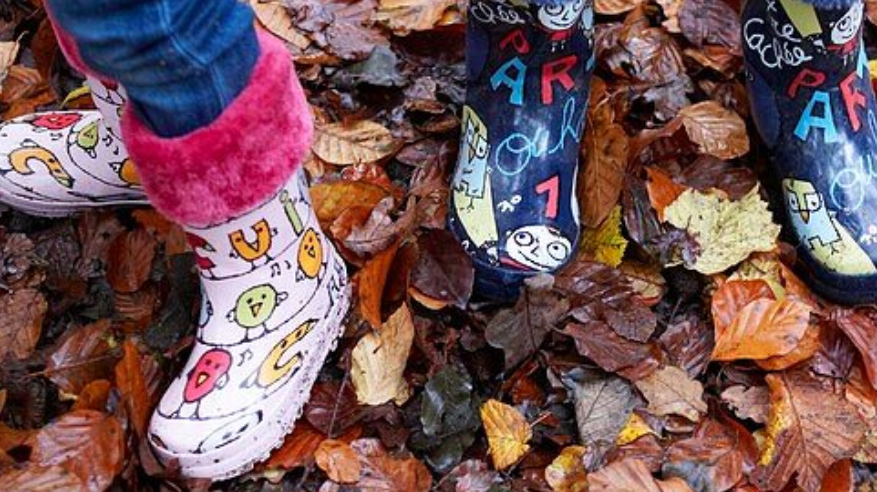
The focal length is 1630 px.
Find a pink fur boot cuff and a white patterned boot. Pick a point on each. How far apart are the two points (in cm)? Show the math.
Pink fur boot cuff: pixel (230, 148), depth ≈ 79.4 cm
White patterned boot: pixel (245, 276), depth ≈ 87.9 cm
Gap in the image plane ≈ 6.3 cm
Depth gap = 87.9 − 79.4 = 8.5 cm
Total distance = √(gap in the image plane² + depth gap²) = √(6.3² + 8.5²) = 10.6 cm
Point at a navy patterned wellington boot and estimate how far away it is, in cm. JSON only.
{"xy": [830, 146], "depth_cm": 97.0}
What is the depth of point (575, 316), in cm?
96.9
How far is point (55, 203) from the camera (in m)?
1.01
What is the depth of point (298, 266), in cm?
90.2
